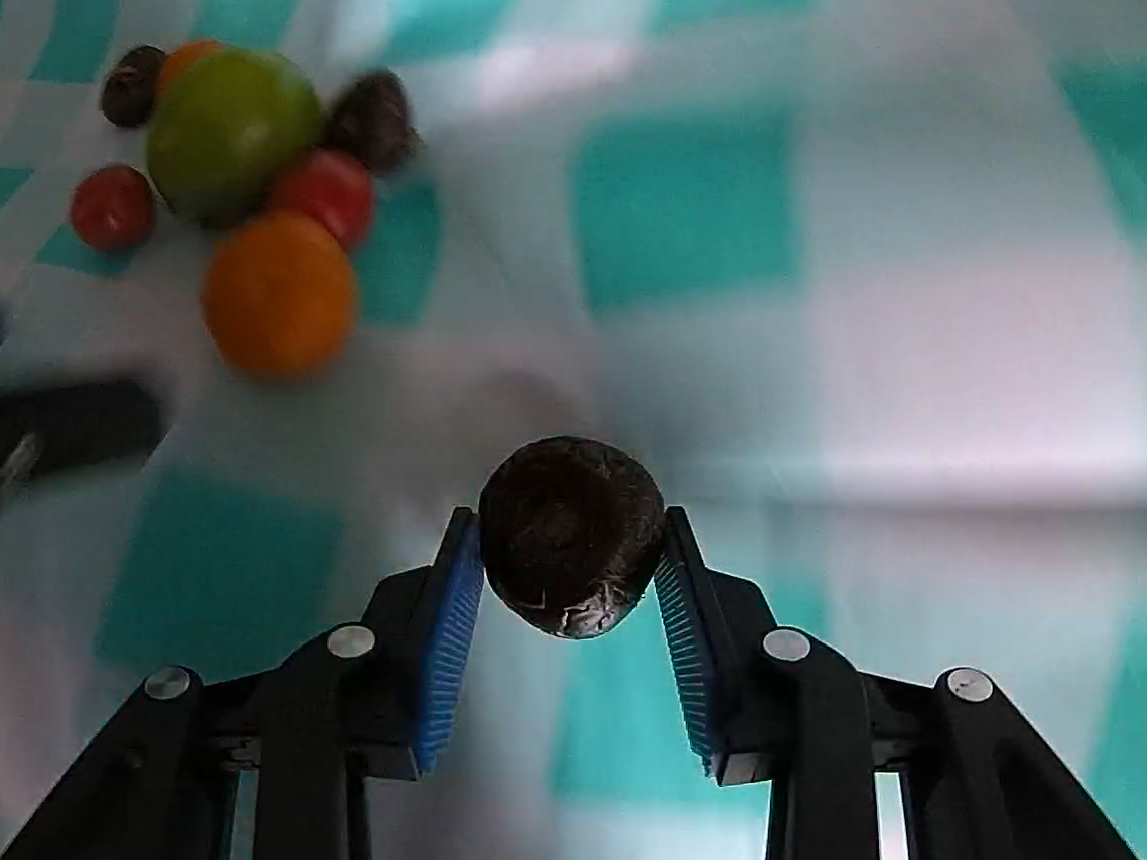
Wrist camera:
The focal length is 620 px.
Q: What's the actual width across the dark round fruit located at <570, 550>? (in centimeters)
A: Probably around 3.6 cm.
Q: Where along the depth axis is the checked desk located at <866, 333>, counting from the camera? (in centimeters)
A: 9.3 cm from the camera.
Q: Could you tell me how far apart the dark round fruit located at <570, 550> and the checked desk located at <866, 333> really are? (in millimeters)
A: Best guess: 62 mm.
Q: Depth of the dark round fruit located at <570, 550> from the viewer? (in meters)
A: I'd estimate 0.105 m.
